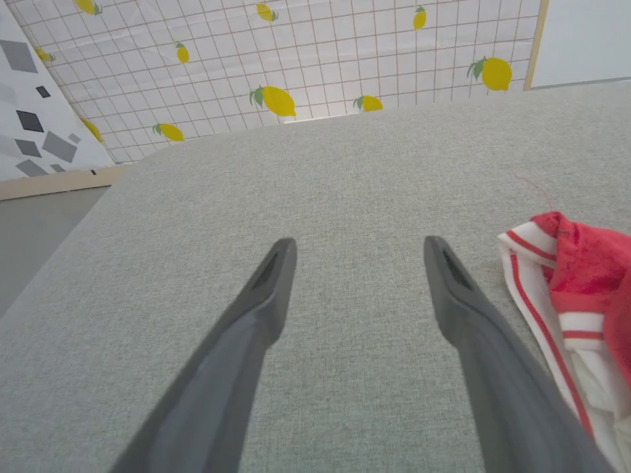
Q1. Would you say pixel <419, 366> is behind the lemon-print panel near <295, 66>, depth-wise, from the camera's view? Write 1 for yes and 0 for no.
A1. 0

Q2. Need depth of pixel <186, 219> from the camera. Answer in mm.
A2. 298 mm

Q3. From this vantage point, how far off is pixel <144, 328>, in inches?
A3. 8.8 in

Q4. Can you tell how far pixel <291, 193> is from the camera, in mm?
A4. 286 mm

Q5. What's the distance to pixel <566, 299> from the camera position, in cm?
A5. 14.3 cm

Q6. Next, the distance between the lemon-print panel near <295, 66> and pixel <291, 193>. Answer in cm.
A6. 67.8 cm

